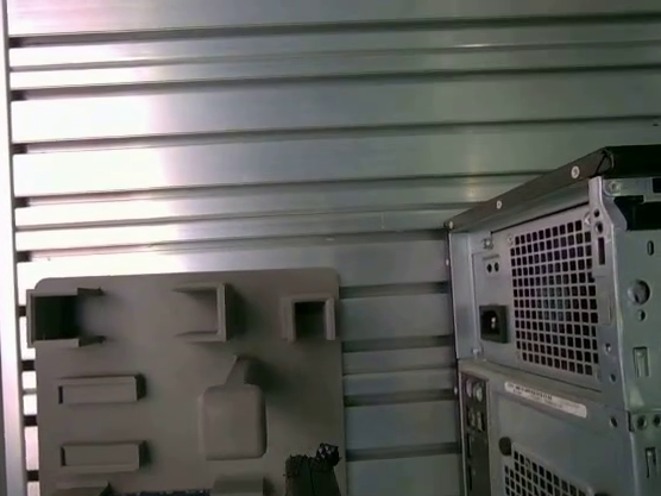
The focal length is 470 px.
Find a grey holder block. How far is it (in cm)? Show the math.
Location: (307, 314)
Edges: (282, 317), (334, 317)
Size in pixels = 334 − 282 = 52 px
Physical size ≈ 3.3 cm
Depth = focal length × physical size ÷ size in pixels = 470 × 3.3 ÷ 52 = 29.8 cm
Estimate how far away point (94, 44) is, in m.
0.35
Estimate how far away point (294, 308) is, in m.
0.30
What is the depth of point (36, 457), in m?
0.34
